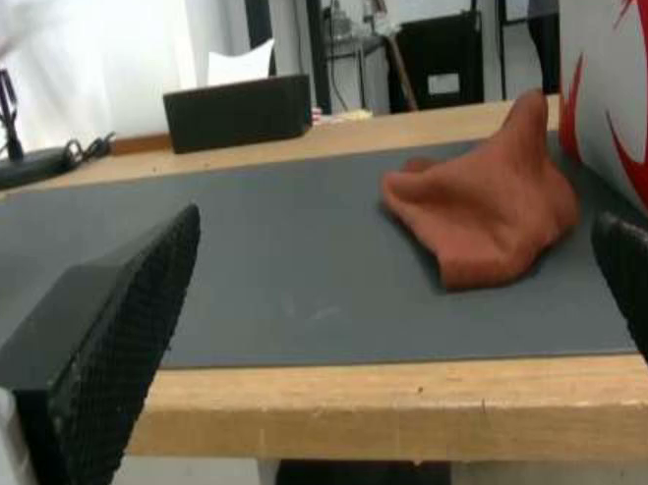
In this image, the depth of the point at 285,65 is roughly 1179 mm.
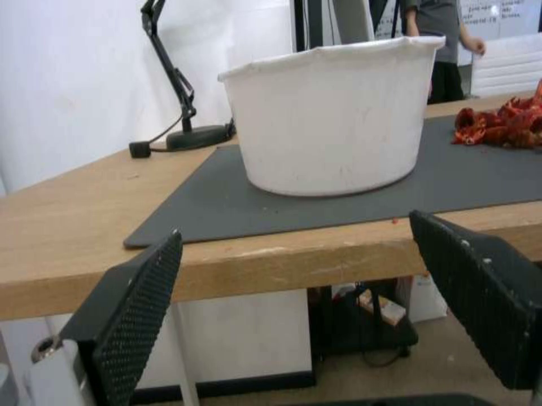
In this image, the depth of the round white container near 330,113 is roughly 222 mm.
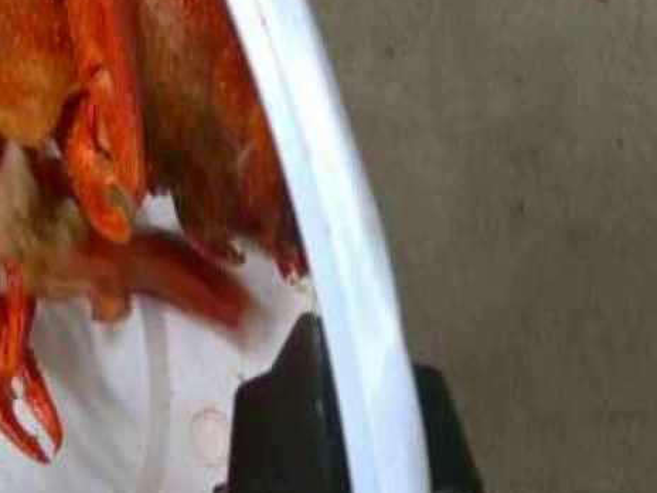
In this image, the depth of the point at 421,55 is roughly 735 mm.
